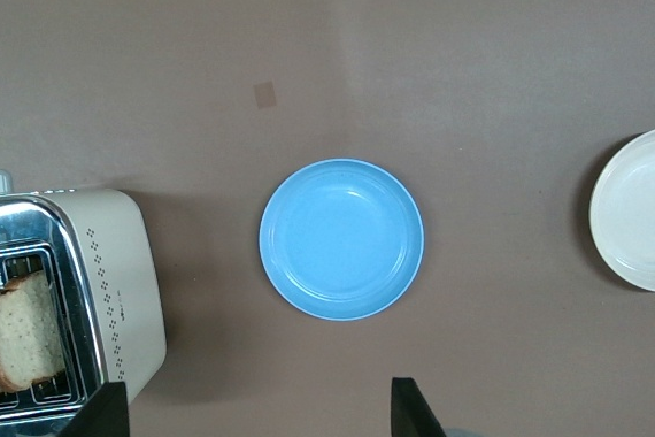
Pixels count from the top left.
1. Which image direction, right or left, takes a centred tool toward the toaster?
Left.
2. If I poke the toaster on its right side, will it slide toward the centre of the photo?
No.
